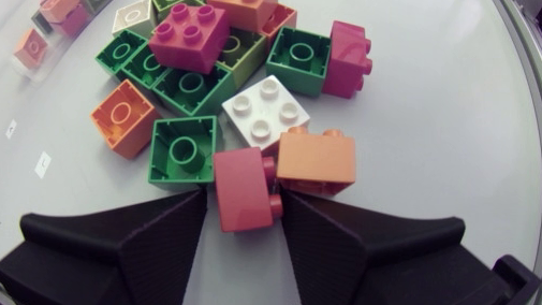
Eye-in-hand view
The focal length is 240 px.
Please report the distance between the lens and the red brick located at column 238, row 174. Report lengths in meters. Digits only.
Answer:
0.098
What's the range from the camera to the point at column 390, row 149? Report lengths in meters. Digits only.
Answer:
0.129
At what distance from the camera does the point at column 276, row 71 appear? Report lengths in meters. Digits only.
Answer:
0.124
